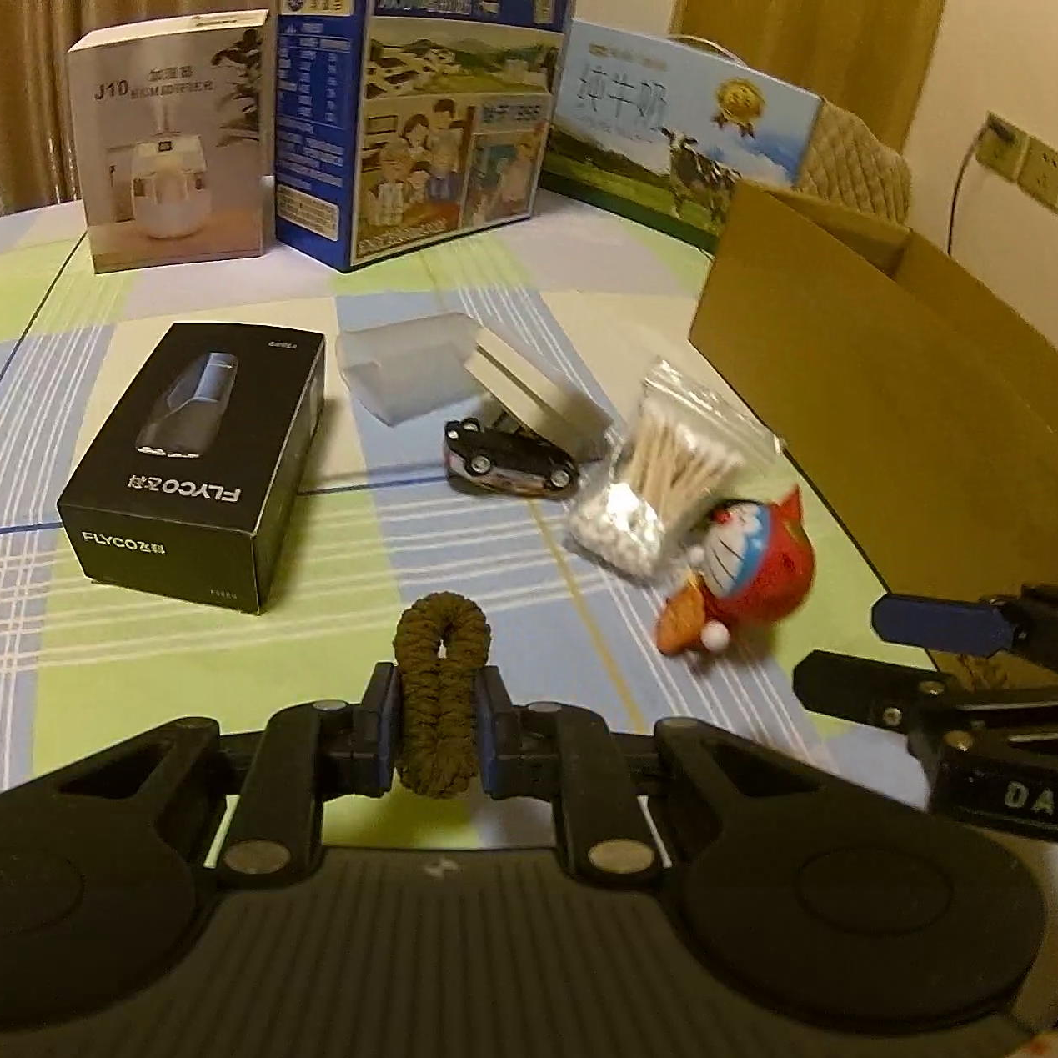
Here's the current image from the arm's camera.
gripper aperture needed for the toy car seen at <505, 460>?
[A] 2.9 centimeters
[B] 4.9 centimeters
A
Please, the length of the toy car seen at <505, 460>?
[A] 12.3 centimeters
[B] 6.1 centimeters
B
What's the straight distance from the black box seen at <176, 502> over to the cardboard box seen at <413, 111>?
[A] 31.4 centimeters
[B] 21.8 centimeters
A
